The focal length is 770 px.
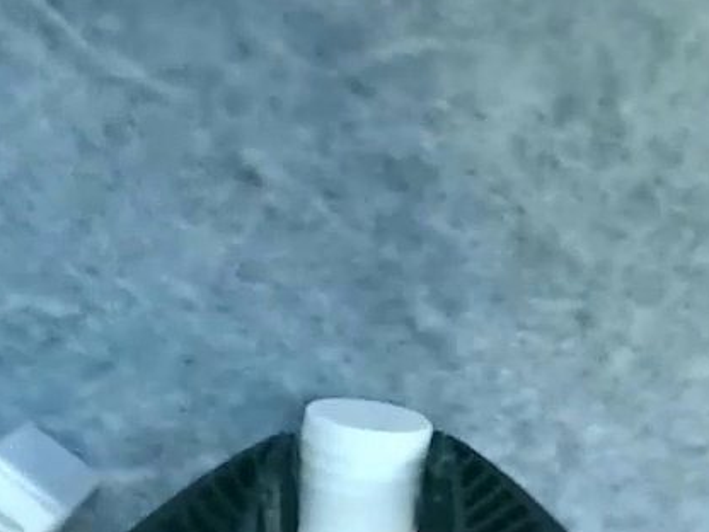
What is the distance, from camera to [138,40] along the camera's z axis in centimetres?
12.0

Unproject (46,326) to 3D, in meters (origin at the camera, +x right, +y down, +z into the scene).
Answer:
(-0.050, 0.010, 0.125)

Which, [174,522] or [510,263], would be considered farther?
[510,263]

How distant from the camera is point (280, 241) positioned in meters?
0.124

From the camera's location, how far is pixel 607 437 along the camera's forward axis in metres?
0.127

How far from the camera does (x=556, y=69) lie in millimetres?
121

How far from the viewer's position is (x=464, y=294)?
4.91 inches

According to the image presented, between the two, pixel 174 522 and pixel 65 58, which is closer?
pixel 174 522

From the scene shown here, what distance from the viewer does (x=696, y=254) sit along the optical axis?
124 mm

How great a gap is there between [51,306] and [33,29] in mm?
43

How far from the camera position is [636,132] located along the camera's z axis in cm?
12.2

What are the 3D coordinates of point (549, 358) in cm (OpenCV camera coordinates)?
(3.2, 1.5, 12.6)

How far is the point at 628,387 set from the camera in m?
0.126

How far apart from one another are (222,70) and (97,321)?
1.76 inches

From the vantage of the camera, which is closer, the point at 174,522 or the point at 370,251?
the point at 174,522

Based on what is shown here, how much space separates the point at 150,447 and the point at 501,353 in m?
0.061

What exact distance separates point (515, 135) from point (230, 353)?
58mm

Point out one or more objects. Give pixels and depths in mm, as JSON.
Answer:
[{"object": "green-and-white glue stick", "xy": [355, 485], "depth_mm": 110}]
